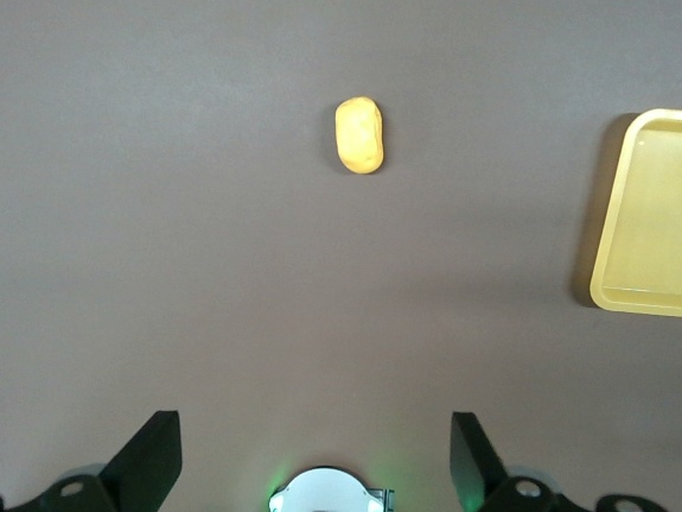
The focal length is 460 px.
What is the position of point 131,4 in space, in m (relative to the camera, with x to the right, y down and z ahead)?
(-0.263, -0.315, 0.583)

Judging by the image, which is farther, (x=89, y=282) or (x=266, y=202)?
(x=89, y=282)

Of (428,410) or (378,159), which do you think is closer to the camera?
(378,159)

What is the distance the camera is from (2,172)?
645 mm

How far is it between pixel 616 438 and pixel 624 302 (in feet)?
0.74

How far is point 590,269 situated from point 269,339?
0.46 metres

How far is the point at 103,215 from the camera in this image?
0.65 meters

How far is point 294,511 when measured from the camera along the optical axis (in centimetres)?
69.8

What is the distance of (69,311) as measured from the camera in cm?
69.1

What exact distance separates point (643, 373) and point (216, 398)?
2.080 feet

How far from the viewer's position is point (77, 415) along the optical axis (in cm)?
73.7

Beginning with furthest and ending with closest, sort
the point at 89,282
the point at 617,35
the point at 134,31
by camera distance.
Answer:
the point at 89,282
the point at 134,31
the point at 617,35

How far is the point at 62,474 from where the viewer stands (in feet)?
2.53

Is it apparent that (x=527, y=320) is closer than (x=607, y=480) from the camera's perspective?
Yes

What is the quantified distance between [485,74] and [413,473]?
591 millimetres

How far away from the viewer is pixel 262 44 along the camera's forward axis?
58.4 cm

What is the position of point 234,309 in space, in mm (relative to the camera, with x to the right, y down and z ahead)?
(-156, 78, 671)

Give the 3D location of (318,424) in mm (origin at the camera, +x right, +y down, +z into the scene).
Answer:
(-35, 262, 709)

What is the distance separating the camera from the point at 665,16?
0.54m

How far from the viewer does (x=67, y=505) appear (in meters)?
0.10

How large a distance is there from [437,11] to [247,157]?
0.30 m

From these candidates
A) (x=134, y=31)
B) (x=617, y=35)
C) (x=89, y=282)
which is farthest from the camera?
(x=89, y=282)

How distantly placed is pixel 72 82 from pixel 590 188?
689 mm
